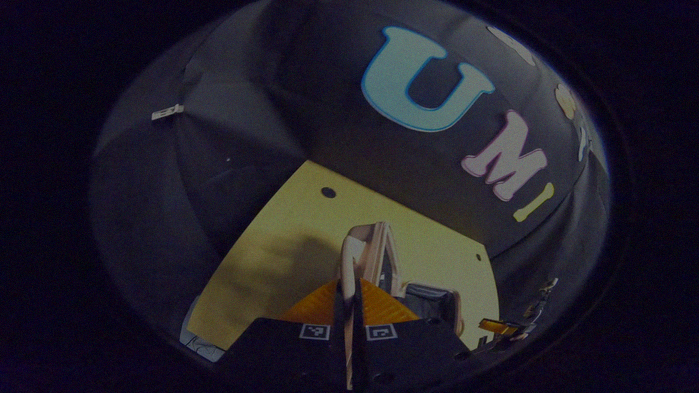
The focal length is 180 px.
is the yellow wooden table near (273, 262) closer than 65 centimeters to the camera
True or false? True
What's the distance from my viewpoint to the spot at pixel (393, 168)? It's roughly 55.2 centimeters from the lens.
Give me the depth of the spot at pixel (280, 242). Somewhere near 39.7 centimeters.
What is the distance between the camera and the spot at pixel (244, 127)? I'd estimate 43.5 centimeters.
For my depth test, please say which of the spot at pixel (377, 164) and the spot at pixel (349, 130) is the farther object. The spot at pixel (377, 164).
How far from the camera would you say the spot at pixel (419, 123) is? Depth: 38.7 centimeters.
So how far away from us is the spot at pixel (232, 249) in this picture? Close to 31.8 centimeters.
